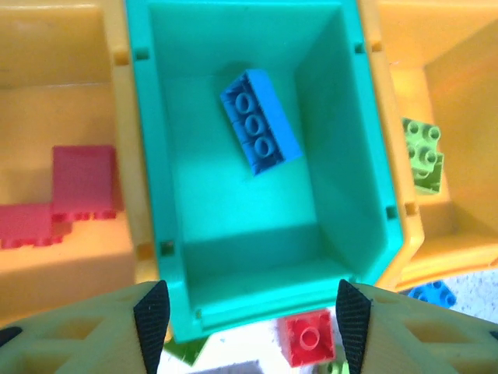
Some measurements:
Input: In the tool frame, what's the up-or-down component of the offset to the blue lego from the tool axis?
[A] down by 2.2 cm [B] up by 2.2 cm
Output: [B]
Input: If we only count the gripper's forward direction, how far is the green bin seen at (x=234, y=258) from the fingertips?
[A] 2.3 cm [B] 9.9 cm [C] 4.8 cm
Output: [B]
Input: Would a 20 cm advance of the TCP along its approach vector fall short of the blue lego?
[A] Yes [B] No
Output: [B]
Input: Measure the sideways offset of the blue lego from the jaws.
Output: right by 0.4 cm
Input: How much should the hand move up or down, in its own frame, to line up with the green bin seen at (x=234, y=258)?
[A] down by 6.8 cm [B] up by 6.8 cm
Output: [A]
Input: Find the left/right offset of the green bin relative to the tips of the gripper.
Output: left by 1.3 cm
